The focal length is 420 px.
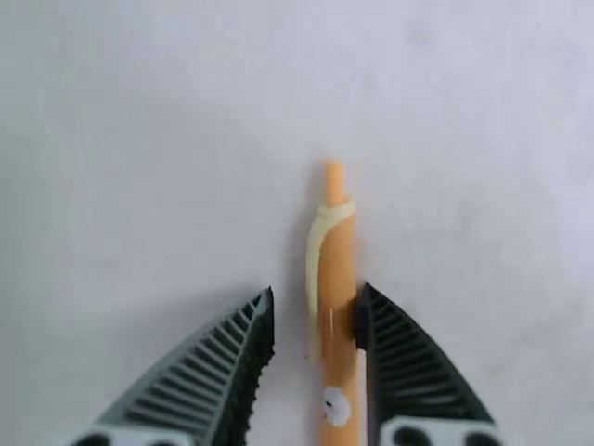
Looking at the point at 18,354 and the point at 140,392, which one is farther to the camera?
the point at 18,354

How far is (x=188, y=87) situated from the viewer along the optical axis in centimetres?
11.5

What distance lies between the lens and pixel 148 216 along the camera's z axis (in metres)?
0.12

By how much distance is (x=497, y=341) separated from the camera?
0.14 meters

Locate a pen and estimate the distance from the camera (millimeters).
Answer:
[335, 242], 124 millimeters

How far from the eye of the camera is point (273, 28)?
11.1cm

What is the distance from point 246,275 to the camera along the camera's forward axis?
0.427ft

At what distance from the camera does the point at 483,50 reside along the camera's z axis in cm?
11.3

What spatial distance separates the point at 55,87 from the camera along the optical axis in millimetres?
115

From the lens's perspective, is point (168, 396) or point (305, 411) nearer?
point (168, 396)

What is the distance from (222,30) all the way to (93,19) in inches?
1.33

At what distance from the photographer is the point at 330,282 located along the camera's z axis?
127 millimetres

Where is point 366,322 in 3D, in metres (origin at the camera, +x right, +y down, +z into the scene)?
(0.018, 0.025, 0.110)

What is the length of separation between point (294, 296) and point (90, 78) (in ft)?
0.28

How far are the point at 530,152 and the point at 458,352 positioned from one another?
67mm

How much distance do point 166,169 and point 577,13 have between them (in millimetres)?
120

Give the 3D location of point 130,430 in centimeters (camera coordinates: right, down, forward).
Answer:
(-3.2, 3.9, 8.0)
